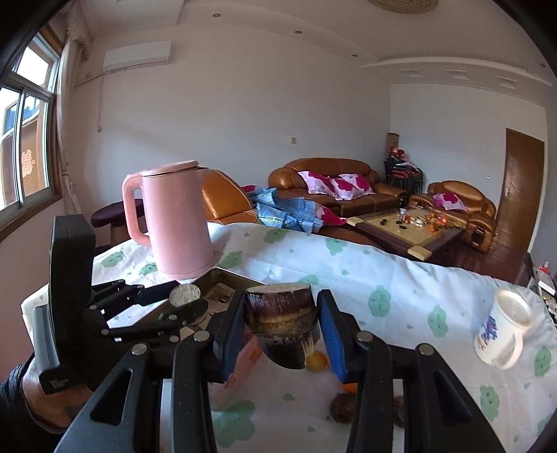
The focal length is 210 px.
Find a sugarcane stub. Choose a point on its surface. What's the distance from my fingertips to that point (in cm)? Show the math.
Where the fingertips would meet: pixel (282, 298), depth ~ 12.9 cm
Sugarcane stub: pixel (280, 317), depth ~ 10.0 cm
Forward = object depth - fingertip depth = 10.0 - 12.9 = -2.9 cm
Right of the fingertips ~ -0.1 cm
Down from the fingertips ~ 0.1 cm
Distance = sqrt(forward**2 + right**2 + down**2) = sqrt((-2.9)**2 + (-0.1)**2 + 0.1**2) = 2.9 cm
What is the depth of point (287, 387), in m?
0.211
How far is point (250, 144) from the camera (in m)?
2.514
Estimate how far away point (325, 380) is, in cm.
21.8
